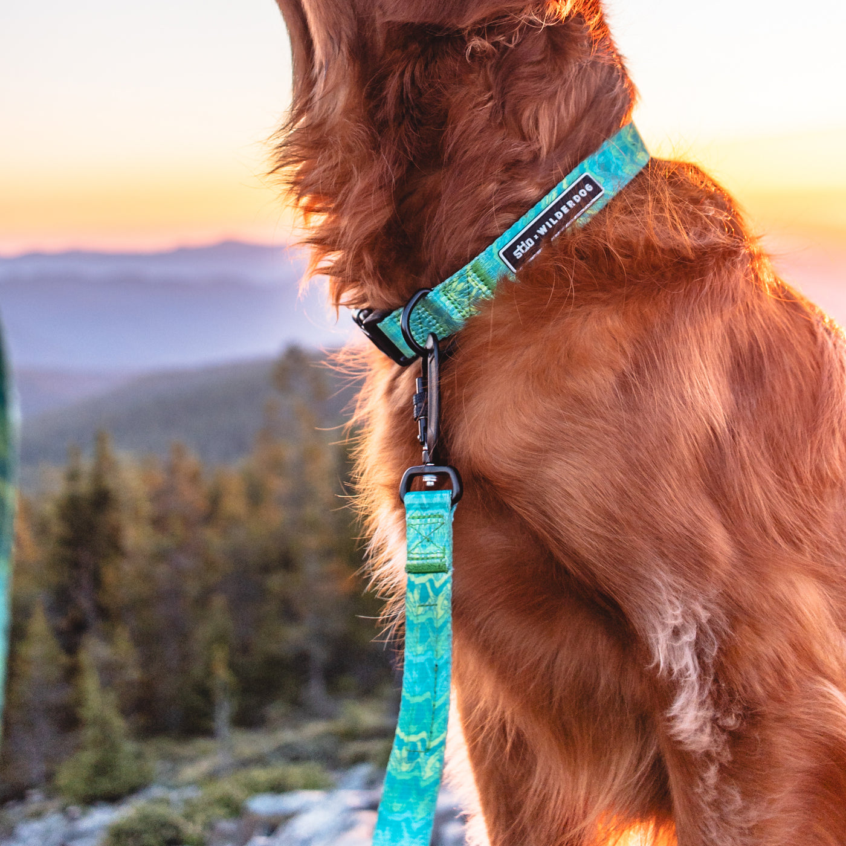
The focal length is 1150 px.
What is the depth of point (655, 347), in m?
0.621
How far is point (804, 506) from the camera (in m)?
0.630
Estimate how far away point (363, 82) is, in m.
0.669
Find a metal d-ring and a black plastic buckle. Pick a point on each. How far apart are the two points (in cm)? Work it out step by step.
Metal d-ring: pixel (408, 321), depth ≈ 64.0 cm
Black plastic buckle: pixel (379, 336), depth ≈ 67.5 cm
Gap in the image plane ≈ 1.8 cm
Depth gap = 67.5 - 64.0 = 3.5 cm
Straight-line distance = √(gap in the image plane² + depth gap²) = √(1.8² + 3.5²) = 3.9 cm
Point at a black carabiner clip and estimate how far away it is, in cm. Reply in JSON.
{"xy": [432, 479], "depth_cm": 61.1}
